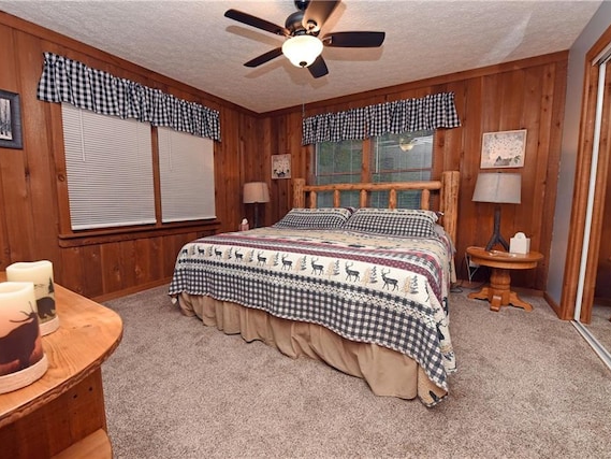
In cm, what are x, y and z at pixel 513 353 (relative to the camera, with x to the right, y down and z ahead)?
(139, 83, 202)

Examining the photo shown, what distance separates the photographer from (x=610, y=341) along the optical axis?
214cm

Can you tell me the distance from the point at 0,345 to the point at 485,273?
3.90 metres

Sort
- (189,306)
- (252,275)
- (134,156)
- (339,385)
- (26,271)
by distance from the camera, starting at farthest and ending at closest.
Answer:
(134,156)
(189,306)
(252,275)
(339,385)
(26,271)

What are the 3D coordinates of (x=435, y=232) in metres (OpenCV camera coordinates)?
(1.22, 0.03, 2.82)

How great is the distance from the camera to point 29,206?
2.29 metres

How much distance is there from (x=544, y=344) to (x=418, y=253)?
118 cm

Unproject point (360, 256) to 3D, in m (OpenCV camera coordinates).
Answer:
(0.34, 0.17, 1.83)

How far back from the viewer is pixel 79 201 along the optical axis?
8.45 feet

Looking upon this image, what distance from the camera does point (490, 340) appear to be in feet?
7.18

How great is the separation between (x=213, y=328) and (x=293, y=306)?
0.87 meters

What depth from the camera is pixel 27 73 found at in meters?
2.23

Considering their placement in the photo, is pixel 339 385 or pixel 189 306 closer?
pixel 339 385

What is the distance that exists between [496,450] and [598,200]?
214cm

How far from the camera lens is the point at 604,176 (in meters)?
2.31

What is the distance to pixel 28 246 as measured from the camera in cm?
230

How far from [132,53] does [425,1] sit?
2.57 metres

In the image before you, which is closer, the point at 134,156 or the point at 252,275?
the point at 252,275

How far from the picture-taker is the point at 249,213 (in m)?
4.64

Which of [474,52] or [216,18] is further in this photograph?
[474,52]

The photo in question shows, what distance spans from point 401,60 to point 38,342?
3418mm

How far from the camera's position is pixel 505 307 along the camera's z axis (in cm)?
280

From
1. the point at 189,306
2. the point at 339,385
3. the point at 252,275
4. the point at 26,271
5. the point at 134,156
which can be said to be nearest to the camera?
the point at 26,271
